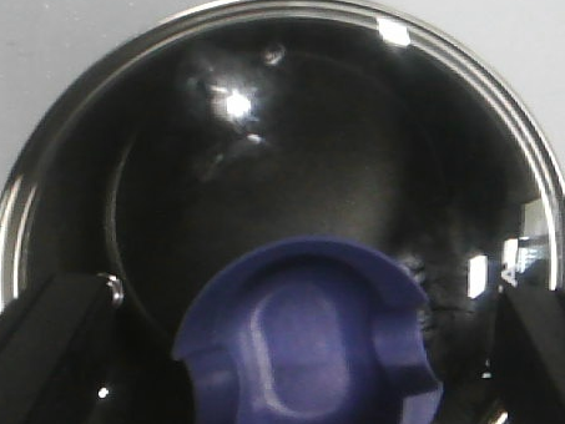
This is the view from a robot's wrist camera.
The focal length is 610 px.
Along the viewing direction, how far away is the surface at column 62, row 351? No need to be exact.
9 centimetres
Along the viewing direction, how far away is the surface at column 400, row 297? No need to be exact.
13 centimetres
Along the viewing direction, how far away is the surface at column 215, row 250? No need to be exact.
26 centimetres
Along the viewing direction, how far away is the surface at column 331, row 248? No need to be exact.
13 centimetres
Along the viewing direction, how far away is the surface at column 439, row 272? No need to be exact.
26 centimetres
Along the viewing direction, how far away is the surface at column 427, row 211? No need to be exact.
26 centimetres
